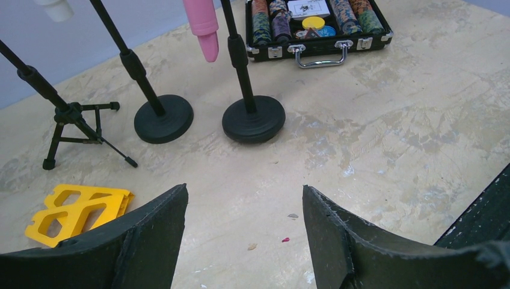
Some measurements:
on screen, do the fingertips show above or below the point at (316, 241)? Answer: Above.
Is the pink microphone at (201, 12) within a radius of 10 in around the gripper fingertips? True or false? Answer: True.
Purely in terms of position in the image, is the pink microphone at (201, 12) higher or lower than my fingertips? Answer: Higher.
